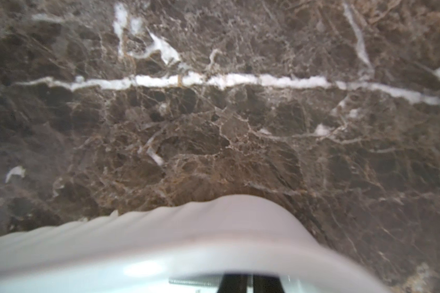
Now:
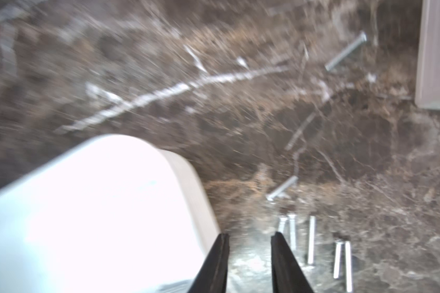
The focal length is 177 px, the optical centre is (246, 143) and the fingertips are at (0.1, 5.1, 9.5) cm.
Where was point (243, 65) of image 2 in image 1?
out of view
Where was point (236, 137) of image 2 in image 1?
[396, 208]
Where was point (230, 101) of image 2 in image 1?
[399, 138]
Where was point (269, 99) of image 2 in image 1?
out of view
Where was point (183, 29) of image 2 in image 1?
out of view
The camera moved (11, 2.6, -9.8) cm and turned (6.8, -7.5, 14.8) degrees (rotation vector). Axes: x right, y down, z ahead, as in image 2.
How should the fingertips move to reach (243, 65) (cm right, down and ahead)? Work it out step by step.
Match in image 1: out of view, so can't triangulate
Estimated depth: about 18.3 cm
Right of the camera: about -0.3 cm
Down from the camera: about -7.5 cm
Offset = (right, down, depth) - fingertips = (-0.3, -7.5, 18.3) - (0.1, 5.1, 9.5) = (-0.4, -12.6, 8.8) cm
Between the fingers? no
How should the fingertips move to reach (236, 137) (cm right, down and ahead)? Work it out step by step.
Match in image 1: (396, 208)
Lens distortion: small
Corrected for the turn = (396, 208) rotated by (-6.8, 7.5, -14.8) degrees = (467, 192)
Shift in x = 467 - 236 = 231 px
Pixels from centre = 467 - 246 = 221 px
Depth = (focal length * move right - pixels from centre * move ahead) / shift = (177 * 11 - 221 * (-9.8)) / 231 = (1947 - (-2165.8)) / 231 = 4112.8 / 231 = 17.8 cm
Right of the camera = (x - centre x) * depth / focal length = (236 - 246) * 17.8 / 177 = -1.0 cm
Down from the camera = (y - centre y) * depth / focal length = (137 - 143) * 17.8 / 177 = -0.6 cm
Offset = (right, down, depth) - fingertips = (-1.0, -0.6, 17.8) - (0.1, 5.1, 9.5) = (-1.1, -5.7, 8.3) cm
Between the fingers? no
